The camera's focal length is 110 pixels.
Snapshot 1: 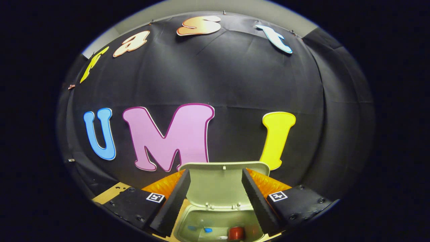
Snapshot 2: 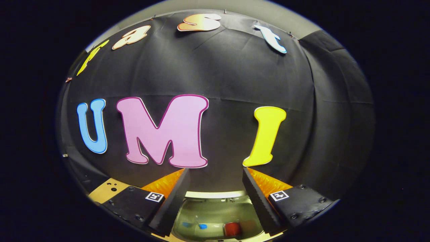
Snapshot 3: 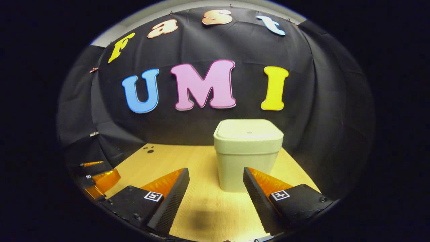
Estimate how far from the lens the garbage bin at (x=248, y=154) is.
255 mm.
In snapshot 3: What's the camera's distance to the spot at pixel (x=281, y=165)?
455 mm.
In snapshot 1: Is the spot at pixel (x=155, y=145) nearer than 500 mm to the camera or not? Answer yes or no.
Yes.
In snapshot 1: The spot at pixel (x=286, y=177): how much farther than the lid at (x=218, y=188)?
232 mm.
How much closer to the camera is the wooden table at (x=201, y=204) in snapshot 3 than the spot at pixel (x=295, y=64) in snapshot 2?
71 mm.
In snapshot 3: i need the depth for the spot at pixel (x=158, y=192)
72 mm.
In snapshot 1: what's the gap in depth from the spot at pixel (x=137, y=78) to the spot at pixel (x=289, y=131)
75 mm.
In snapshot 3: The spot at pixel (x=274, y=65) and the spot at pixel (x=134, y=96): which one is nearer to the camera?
The spot at pixel (x=274, y=65).
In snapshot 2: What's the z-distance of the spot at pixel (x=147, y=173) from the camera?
356 mm.
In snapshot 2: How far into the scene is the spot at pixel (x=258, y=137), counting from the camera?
384 mm.
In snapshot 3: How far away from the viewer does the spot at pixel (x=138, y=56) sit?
409 mm.
